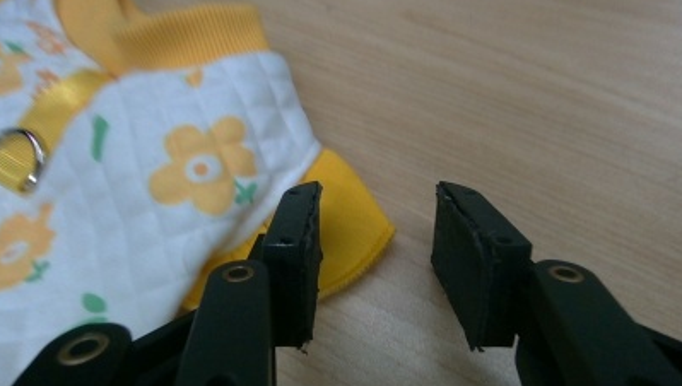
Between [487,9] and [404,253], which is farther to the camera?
[487,9]

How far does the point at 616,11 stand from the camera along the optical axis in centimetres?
16.0

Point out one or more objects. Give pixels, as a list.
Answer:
- metal ring (14,152)

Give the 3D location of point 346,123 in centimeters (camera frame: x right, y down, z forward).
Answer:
(0.2, -2.6, 14.1)

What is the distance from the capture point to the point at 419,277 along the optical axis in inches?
4.35

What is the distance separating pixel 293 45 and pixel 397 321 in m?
0.125

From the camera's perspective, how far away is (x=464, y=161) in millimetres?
129

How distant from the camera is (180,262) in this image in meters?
0.102

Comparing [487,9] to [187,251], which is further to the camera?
[487,9]

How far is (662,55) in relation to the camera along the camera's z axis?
0.145 metres

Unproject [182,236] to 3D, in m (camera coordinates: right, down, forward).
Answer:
(-0.044, 0.012, 0.102)

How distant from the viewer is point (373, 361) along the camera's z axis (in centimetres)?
10.1

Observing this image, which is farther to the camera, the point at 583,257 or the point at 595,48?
the point at 595,48

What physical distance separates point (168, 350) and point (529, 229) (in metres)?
0.103

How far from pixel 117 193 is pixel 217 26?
0.065 metres

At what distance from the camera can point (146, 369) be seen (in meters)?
0.060

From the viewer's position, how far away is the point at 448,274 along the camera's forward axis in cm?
9.5

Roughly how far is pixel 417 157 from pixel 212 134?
69mm
